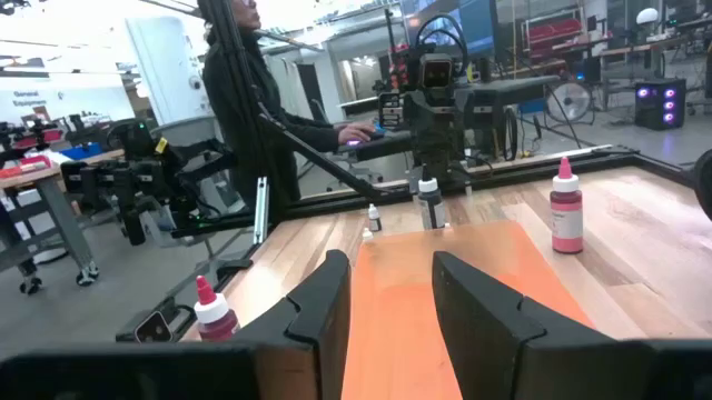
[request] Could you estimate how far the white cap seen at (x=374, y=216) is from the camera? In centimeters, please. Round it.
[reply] 65 cm
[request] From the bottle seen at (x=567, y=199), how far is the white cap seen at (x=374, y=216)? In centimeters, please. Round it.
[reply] 31 cm
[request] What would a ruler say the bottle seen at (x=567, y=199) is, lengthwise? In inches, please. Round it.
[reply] 5 in
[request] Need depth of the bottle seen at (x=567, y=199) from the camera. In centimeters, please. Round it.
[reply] 43 cm
